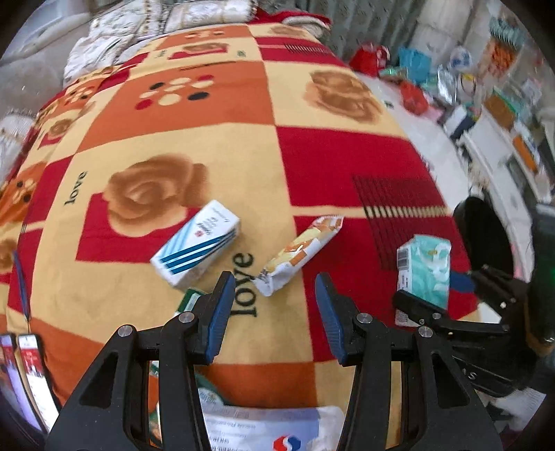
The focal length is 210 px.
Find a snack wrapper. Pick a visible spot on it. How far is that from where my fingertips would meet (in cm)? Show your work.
Where the fingertips would meet: at (274, 282), depth ≈ 13.1 cm
Snack wrapper: at (300, 252), depth ≈ 15.6 cm
Forward = object depth − fingertip depth = 15.6 − 13.1 = 2.5 cm
Right of the fingertips ≈ 1.9 cm
Down from the fingertips ≈ -1.7 cm
Straight-line distance = √(forward² + right² + down²) = √(2.5² + 1.9² + (-1.7)²) = 3.6 cm
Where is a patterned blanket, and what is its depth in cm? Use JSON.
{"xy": [208, 115], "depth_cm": 25.7}
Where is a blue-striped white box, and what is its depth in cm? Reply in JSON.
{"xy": [198, 243], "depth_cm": 14.7}
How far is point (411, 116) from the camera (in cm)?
125.0
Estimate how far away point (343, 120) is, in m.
0.275
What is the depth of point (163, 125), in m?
0.245
